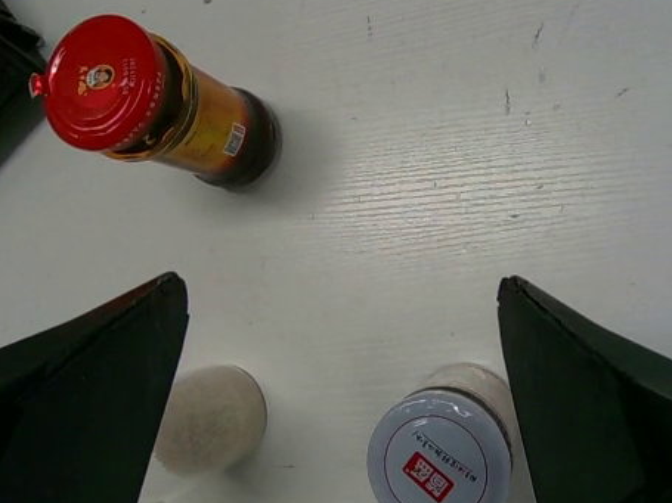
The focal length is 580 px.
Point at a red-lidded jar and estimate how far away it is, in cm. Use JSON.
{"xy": [124, 96], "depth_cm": 26.3}
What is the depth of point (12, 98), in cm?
43.5
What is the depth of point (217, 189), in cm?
39.8
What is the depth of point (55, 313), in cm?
43.0
